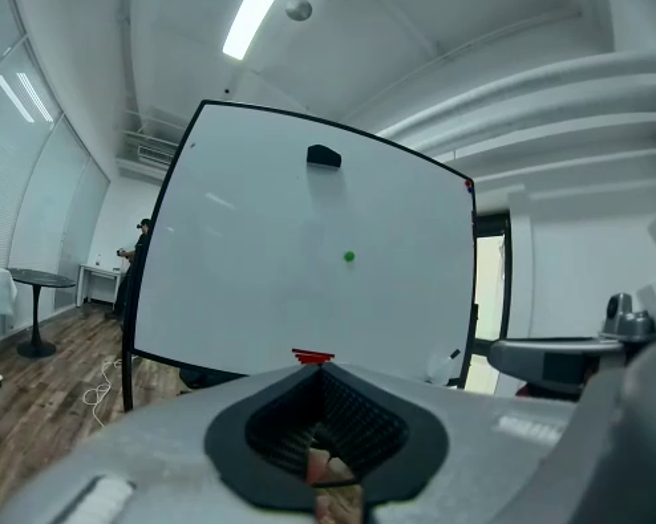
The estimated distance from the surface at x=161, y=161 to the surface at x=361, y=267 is four hundred thirty-three centimetres.
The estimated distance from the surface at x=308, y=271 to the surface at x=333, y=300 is twelve centimetres.
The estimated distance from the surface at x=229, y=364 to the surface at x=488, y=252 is one hundred sixty-three centimetres.
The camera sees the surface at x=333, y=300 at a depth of fifty-nine centimetres.
